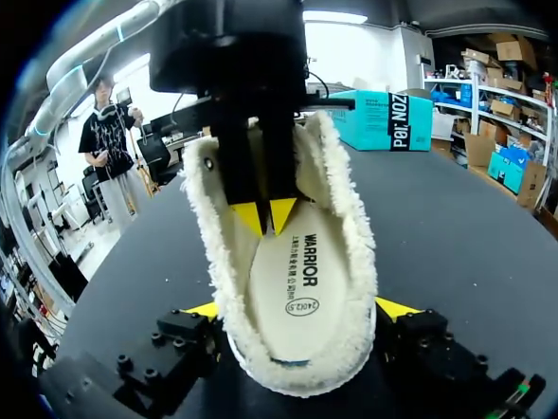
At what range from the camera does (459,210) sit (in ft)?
0.559

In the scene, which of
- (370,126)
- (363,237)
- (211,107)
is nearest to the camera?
(363,237)

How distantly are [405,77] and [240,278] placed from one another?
4241 mm

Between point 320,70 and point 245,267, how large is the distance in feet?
11.566

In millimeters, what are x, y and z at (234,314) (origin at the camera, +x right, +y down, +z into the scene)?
(-19, 42, 71)

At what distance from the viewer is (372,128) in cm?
38.6

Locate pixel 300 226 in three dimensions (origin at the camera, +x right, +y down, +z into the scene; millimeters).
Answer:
(16, 12, 149)

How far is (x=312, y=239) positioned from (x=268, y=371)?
0.291 ft

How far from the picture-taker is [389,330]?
6.2cm

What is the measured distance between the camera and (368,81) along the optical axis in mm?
2700

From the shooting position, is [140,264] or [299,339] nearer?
[299,339]

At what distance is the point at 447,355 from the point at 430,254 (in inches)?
4.68

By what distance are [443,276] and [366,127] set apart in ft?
1.221

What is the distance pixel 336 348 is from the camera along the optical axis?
0.059 metres

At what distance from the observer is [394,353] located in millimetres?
55

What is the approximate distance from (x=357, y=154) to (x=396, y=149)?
0.384 feet

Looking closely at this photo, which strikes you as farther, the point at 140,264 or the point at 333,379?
the point at 140,264

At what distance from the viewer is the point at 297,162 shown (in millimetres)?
141

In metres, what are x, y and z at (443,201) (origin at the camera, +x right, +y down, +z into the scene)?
(0.214, -0.016, 0.195)

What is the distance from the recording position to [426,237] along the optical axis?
0.480ft

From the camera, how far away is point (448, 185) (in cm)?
23.2

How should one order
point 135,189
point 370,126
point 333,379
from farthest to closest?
point 135,189, point 370,126, point 333,379
